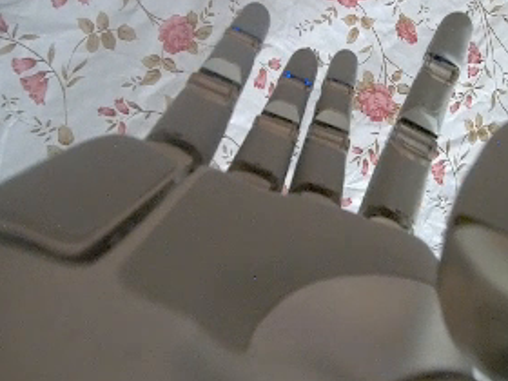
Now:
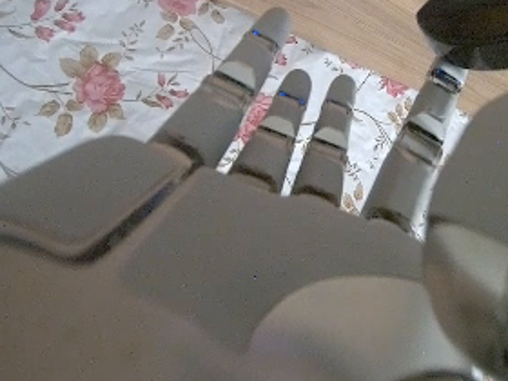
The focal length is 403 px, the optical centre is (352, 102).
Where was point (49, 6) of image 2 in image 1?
out of view
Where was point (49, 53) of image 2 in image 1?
out of view
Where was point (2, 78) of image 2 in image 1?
out of view
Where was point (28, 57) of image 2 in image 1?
out of view
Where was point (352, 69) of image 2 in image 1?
out of view
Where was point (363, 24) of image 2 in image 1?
out of view
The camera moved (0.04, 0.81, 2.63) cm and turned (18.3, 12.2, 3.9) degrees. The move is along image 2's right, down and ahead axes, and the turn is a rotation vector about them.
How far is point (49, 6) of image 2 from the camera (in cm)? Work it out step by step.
Same point in image 1: out of view, so can't triangulate
Estimated depth ≈ 49.6 cm
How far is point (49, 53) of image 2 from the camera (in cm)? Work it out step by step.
Same point in image 1: out of view, so can't triangulate
Estimated depth ≈ 48.6 cm
